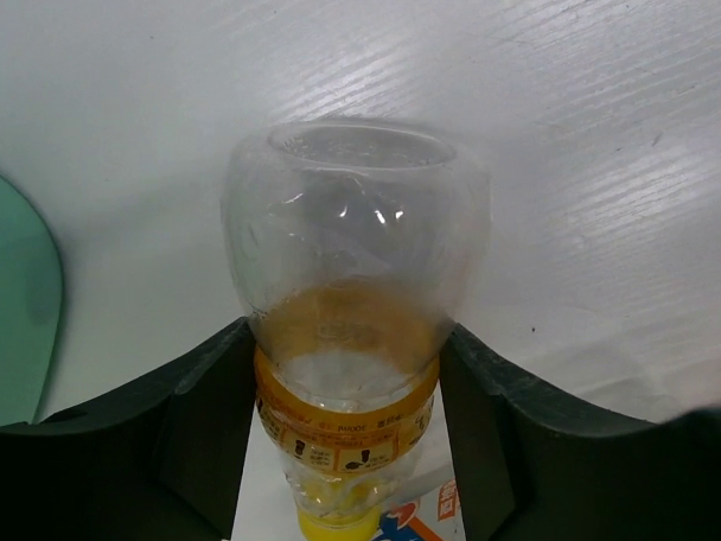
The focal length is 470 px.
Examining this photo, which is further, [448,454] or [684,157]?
[448,454]

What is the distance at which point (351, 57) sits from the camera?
0.142m

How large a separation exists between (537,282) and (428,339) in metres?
0.047

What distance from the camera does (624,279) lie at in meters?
0.149

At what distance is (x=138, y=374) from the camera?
7.87 inches

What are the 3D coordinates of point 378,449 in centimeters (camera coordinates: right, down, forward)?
(0.5, 4.9, 12.7)

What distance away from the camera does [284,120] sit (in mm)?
152

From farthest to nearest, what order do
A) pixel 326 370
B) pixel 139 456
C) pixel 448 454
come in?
pixel 448 454, pixel 326 370, pixel 139 456

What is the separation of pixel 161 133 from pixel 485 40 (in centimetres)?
11.0

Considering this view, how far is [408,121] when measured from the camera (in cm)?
14.5

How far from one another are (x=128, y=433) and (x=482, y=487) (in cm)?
6.8

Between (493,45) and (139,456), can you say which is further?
(493,45)

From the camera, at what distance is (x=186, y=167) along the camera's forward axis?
164 mm

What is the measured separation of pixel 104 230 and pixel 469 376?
148 millimetres

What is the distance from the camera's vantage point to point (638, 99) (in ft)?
0.431

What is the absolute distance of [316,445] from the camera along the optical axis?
12.5cm

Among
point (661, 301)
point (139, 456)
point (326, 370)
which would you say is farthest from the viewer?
point (661, 301)

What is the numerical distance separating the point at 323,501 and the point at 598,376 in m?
0.104

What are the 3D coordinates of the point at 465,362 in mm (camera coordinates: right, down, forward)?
(25, 22, 108)

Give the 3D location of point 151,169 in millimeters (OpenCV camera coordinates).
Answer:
(-75, -36, 166)

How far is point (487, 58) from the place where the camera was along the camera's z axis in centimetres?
13.5

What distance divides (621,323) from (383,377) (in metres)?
0.088

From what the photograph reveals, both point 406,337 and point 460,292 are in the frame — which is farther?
point 460,292
